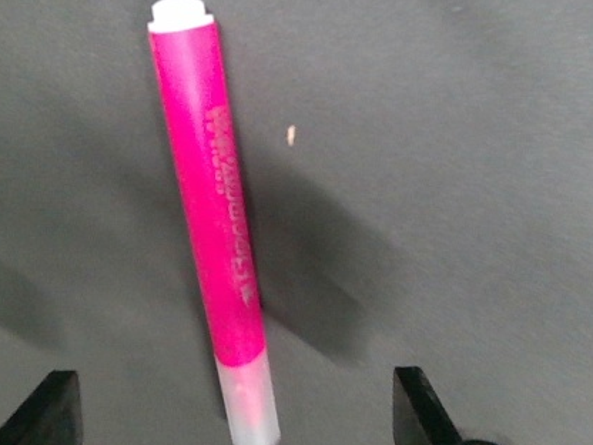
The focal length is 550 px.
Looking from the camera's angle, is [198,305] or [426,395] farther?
[198,305]

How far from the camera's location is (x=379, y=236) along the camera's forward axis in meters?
0.150

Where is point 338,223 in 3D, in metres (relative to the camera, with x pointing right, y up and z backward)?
(0.011, 0.000, -0.149)

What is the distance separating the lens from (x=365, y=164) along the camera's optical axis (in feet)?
0.466

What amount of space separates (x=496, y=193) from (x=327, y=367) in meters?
0.071

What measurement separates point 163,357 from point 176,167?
67 millimetres

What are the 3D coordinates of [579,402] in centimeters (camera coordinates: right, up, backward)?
(8.5, -5.4, -17.2)

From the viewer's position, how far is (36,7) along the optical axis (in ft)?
0.420

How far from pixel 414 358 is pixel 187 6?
0.116 meters

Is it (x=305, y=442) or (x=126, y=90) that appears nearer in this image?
(x=126, y=90)

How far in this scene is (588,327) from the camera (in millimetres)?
160

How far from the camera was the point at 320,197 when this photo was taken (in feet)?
0.481

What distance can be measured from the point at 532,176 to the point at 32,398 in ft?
0.444

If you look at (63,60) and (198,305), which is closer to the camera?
(63,60)

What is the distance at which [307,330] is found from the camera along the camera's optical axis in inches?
6.47

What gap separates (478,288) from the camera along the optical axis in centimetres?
15.6

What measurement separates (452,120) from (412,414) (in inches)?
2.79

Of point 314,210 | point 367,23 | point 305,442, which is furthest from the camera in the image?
point 305,442

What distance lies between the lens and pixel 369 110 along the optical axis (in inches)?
5.36

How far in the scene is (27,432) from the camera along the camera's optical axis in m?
0.120

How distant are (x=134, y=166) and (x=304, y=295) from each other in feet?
0.195

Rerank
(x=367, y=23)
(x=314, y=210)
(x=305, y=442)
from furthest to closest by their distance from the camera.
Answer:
(x=305, y=442)
(x=314, y=210)
(x=367, y=23)

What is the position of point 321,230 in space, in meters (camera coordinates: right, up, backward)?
(0.007, -0.002, -0.150)
